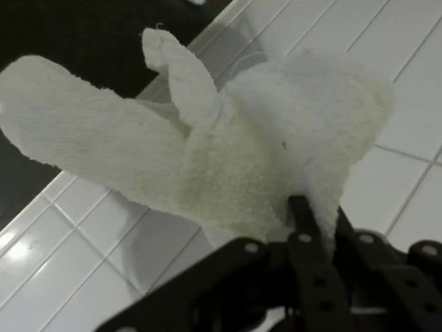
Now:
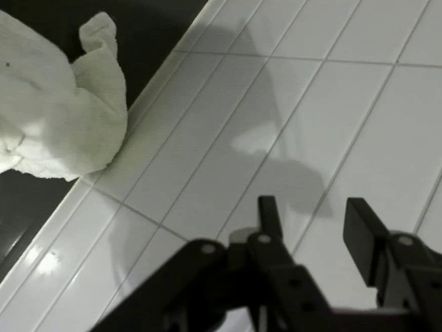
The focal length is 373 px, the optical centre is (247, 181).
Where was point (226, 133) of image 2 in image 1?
hidden
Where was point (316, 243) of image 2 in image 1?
hidden
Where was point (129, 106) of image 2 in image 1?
hidden
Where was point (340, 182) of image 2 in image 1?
hidden
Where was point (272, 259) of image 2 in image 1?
on the gripper
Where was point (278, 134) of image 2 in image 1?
hidden
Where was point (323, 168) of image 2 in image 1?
hidden
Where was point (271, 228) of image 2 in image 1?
on the gripper
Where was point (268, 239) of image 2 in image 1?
on the gripper
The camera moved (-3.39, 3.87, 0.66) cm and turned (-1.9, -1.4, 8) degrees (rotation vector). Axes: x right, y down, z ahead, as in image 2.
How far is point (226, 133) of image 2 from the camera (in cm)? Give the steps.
Same point in image 1: hidden, so can't triangulate
Depth: about 39.7 cm
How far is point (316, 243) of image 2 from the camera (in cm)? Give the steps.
Same point in image 1: hidden, so can't triangulate
Depth: about 28.3 cm
